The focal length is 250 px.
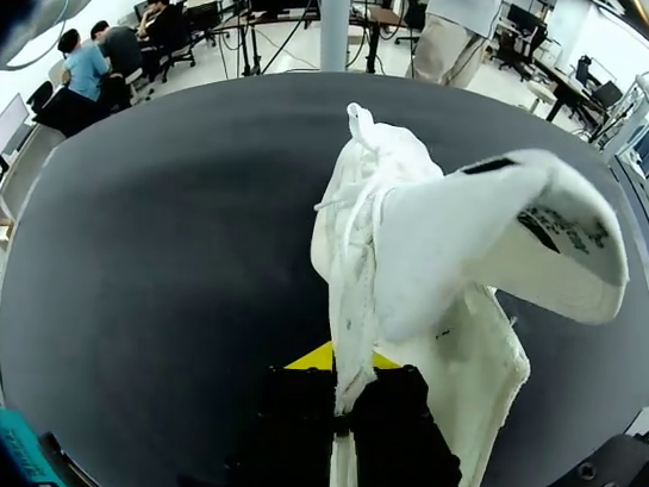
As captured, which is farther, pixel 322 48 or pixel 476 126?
pixel 322 48

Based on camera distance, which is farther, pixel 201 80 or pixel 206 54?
pixel 206 54

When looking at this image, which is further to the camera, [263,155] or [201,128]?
[201,128]

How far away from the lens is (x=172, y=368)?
16.5cm

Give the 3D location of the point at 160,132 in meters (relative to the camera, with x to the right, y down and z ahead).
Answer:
(-0.262, -0.173, 0.306)

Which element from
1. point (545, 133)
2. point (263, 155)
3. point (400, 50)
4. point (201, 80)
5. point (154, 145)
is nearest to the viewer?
point (263, 155)

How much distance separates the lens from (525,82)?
2.35 m

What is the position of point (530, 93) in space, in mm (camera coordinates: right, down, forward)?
(2824, -2154, 2144)

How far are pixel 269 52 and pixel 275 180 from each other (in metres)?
2.72

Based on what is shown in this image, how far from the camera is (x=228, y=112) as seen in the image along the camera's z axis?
1.028 ft

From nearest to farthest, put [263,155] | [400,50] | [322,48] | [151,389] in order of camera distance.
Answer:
[151,389] < [263,155] < [322,48] < [400,50]

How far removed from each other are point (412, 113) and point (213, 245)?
1.004 feet

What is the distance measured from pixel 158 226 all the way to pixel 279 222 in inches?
5.39

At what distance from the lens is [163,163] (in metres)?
0.27

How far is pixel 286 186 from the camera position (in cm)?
24.5

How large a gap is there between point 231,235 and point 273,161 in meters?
0.10

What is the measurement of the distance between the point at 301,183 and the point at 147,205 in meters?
0.19

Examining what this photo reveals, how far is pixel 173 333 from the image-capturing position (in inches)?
7.05

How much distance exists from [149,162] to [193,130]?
0.08 m

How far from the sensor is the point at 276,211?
23.2 centimetres

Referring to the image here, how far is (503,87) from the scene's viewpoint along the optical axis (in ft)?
6.70

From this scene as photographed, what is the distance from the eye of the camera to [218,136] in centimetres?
28.8

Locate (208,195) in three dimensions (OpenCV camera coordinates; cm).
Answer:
(-12.2, -5.0, 24.3)
